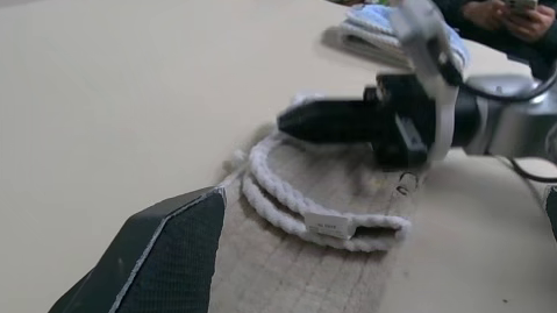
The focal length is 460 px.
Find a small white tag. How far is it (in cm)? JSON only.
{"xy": [334, 225], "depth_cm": 25.4}
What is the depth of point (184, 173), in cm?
29.8
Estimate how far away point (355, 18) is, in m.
0.589
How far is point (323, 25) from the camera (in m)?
0.677
